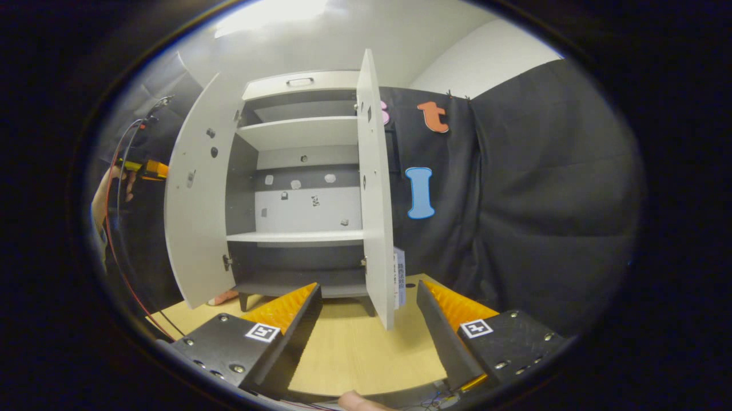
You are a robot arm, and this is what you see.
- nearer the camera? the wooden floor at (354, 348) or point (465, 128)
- The wooden floor at (354, 348).
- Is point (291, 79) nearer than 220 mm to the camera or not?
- No.
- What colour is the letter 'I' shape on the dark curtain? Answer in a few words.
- Light blue
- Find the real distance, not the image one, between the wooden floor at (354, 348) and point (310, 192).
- Approximately 721 mm.
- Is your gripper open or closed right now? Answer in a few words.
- It is open
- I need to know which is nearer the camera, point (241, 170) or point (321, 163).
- Point (241, 170).
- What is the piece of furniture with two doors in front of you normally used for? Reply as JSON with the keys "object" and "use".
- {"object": "cabinet", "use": "storing things on shelves behind doors"}
